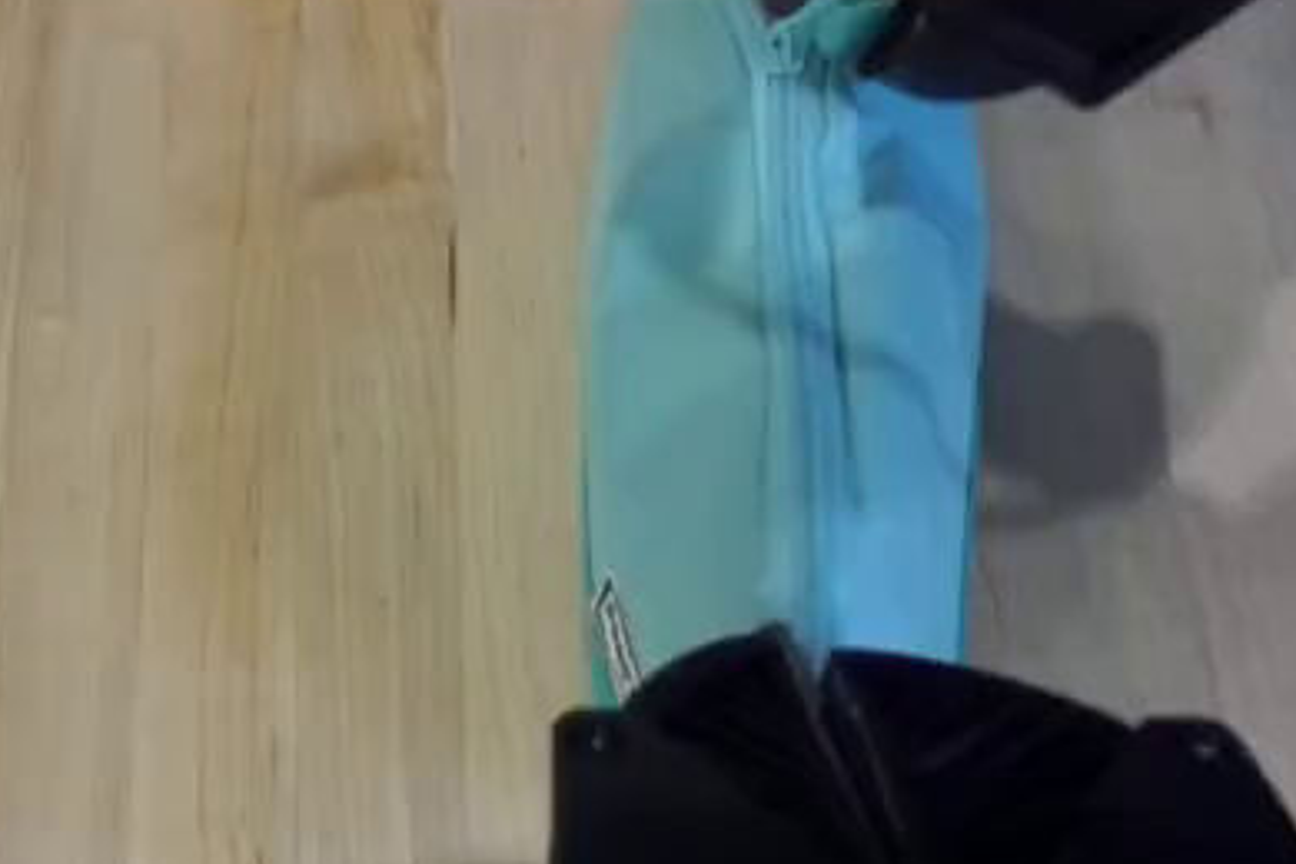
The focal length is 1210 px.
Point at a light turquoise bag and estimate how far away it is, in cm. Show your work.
Position in the image: (792, 224)
Endpoints: (589, 338), (978, 338)
Size in pixels = 978 - 589 = 389 px
Physical size ≈ 8.3 cm
Distance from the camera = focal length · physical size / size in pixels = 1210 · 8.3 / 389 = 25.8 cm
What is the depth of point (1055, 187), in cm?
33.3
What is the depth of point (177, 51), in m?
0.40
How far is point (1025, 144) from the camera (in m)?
0.34
